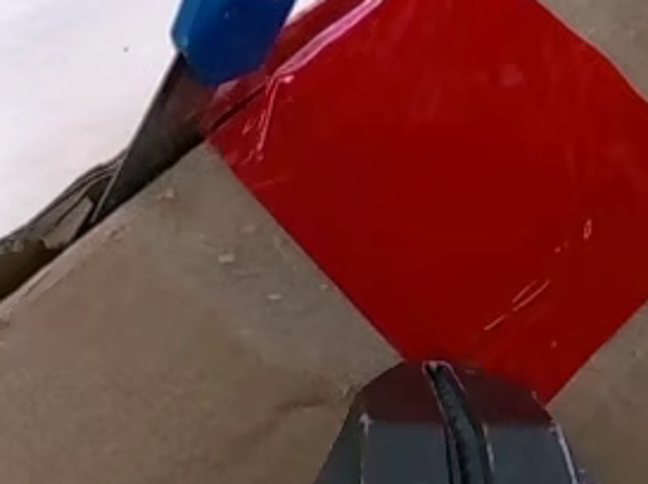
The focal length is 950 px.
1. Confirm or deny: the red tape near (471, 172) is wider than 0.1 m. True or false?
false
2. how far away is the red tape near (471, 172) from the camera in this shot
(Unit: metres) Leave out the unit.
0.111
